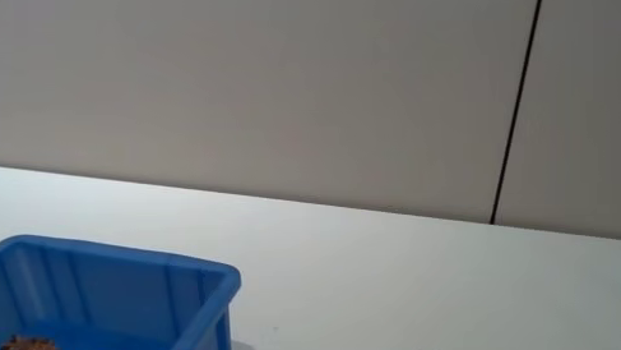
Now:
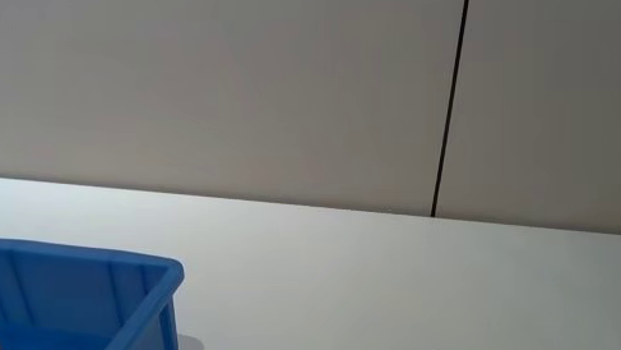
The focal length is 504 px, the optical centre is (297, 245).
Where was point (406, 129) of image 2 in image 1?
[468, 132]
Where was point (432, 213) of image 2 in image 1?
[492, 220]
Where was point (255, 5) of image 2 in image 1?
[315, 4]
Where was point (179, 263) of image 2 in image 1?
[236, 270]
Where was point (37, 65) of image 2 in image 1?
[96, 66]
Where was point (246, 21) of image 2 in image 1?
[305, 20]
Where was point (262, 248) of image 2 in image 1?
[315, 253]
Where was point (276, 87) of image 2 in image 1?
[333, 88]
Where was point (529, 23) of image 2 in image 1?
[610, 19]
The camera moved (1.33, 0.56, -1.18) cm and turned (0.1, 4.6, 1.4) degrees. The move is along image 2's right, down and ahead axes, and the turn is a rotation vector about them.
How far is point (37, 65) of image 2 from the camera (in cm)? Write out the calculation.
Match in image 1: (96, 66)
Lens distortion: small
Corrected for the turn = (96, 66) rotated by (-0.1, -4.6, -1.4) degrees = (43, 66)
Parallax in x = 43 - 37 = 6 px, too small to triangulate
Estimated depth ≈ 54.8 cm
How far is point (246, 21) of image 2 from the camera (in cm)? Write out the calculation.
Match in image 1: (305, 20)
Lens distortion: small
Corrected for the turn = (305, 20) rotated by (-0.1, -4.6, -1.4) degrees = (259, 21)
Parallax in x = 259 - 246 = 13 px
Pixels from centre = 259 - 297 = -38 px
Depth = (focal length · move right - pixels from centre · move ahead) / parallax = (504 · 1.33 - (-38) · (-1.18)) / 13 = (670.32 - 44.84) / 13 = 625.48 / 13 = 48.1 cm
